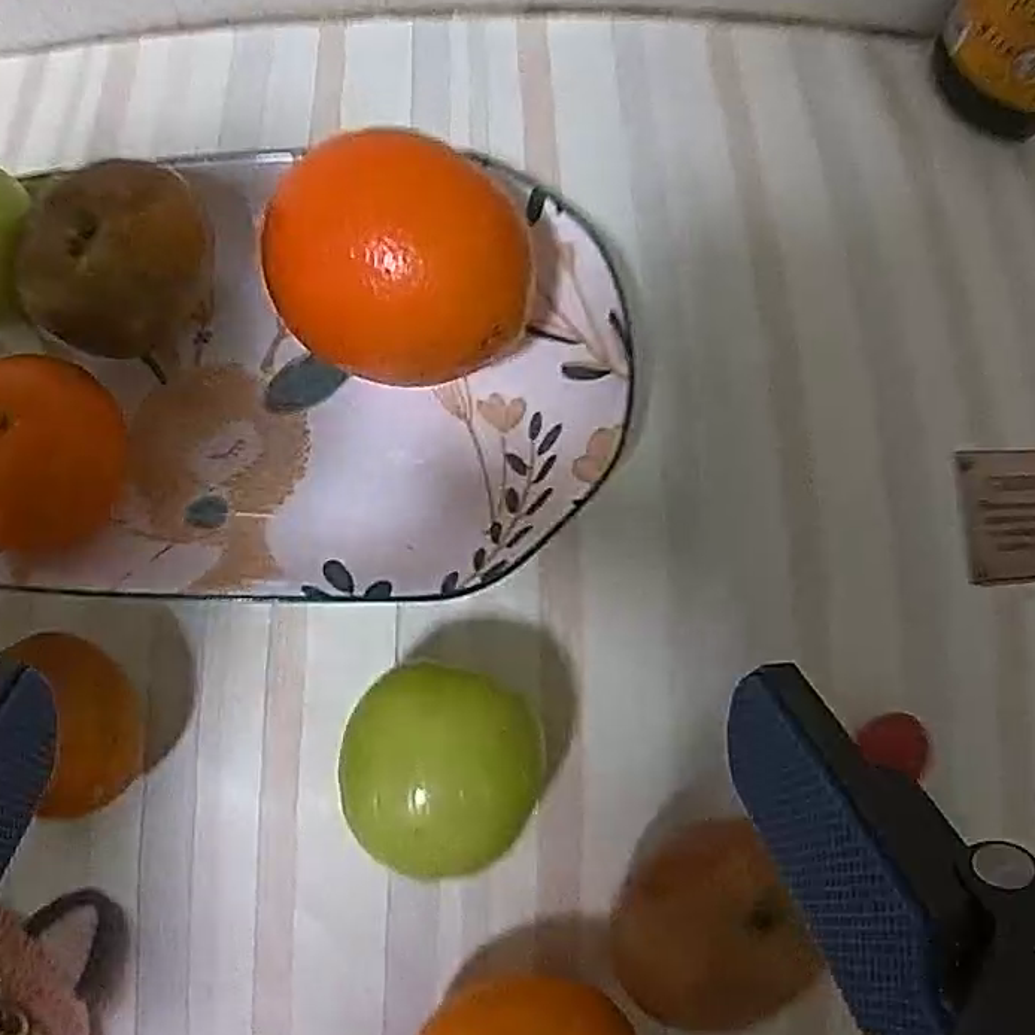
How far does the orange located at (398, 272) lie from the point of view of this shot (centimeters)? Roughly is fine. Approx. 24 cm.
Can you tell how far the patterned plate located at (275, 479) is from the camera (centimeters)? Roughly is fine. Approx. 29 cm.
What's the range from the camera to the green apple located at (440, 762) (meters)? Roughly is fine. Approx. 0.22 m.
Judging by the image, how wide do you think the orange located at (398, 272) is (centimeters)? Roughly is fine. Approx. 8 cm.
